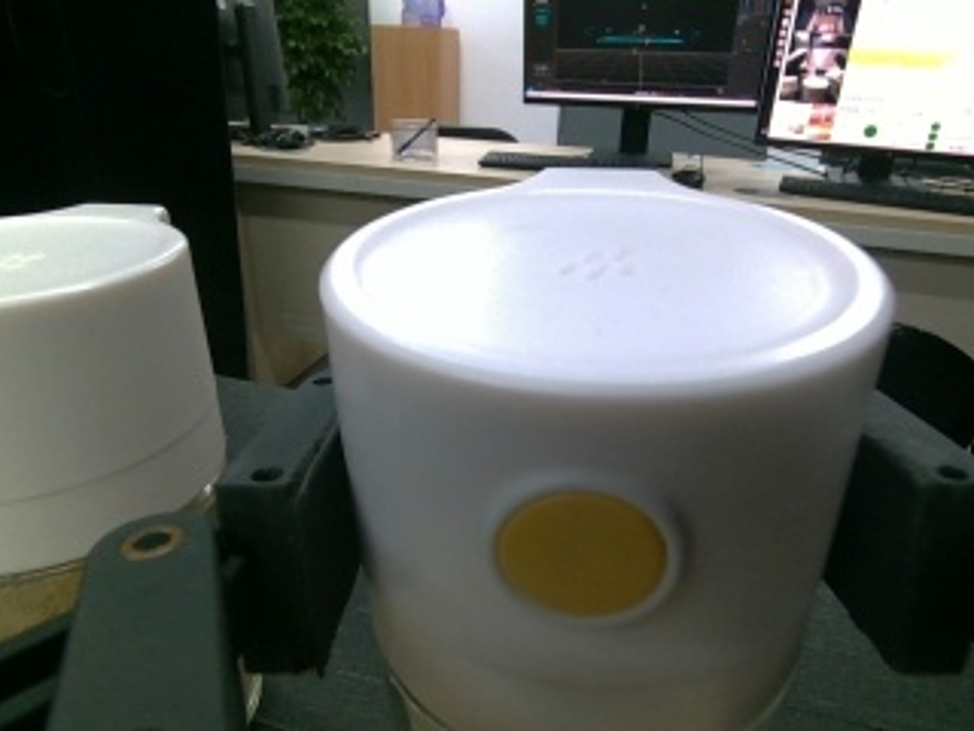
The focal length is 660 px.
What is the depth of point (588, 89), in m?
1.681
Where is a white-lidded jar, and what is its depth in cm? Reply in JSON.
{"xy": [607, 330], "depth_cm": 6.0}
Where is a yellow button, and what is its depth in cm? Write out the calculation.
Location: (579, 549)
Edge pixels: (497, 552), (665, 552)
Apparent span = 665 - 497 = 168 px
Real span: about 1.5 cm
Distance from the camera = focal length * real span / apparent span = 660 * 1.5 / 168 = 5.9 cm
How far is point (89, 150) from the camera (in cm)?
131.2
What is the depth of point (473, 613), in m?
0.067
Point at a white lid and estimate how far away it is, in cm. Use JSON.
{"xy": [537, 281], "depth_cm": 6.8}
